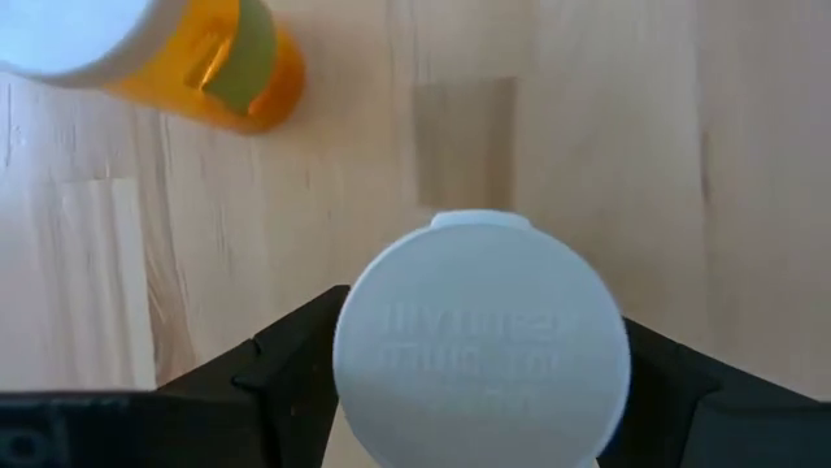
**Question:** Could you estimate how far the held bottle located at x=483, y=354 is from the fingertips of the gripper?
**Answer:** approx. 4.6cm

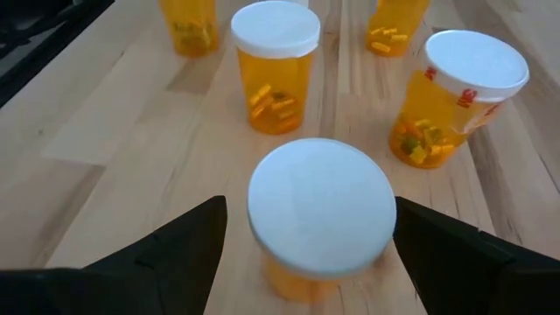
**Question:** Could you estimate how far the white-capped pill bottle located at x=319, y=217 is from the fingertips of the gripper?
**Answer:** approx. 2.8cm

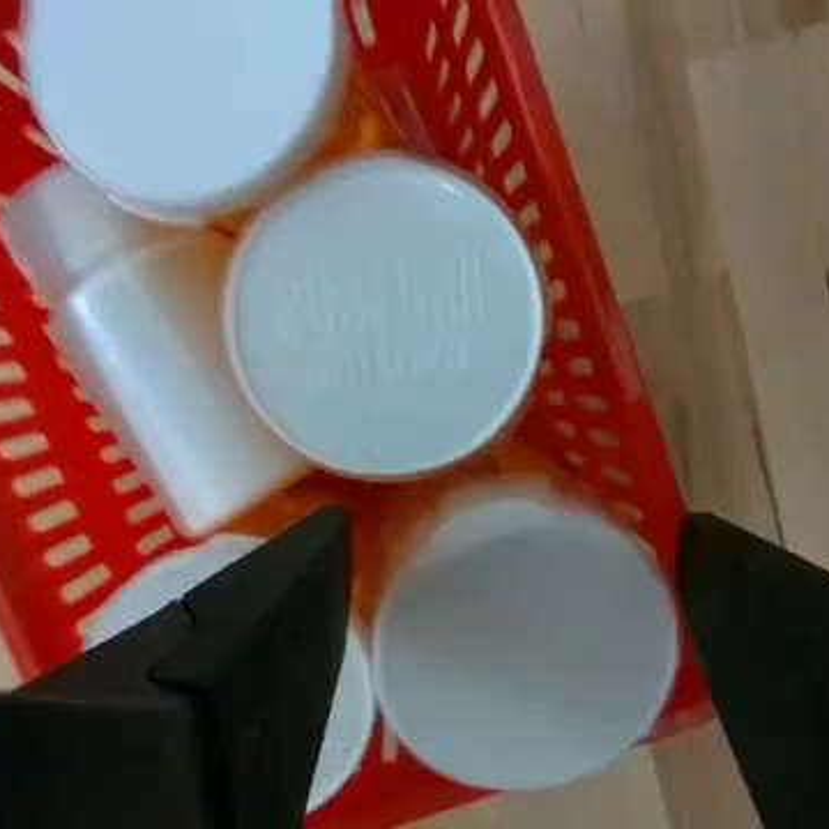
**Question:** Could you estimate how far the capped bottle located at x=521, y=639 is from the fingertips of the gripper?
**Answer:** approx. 1.3cm

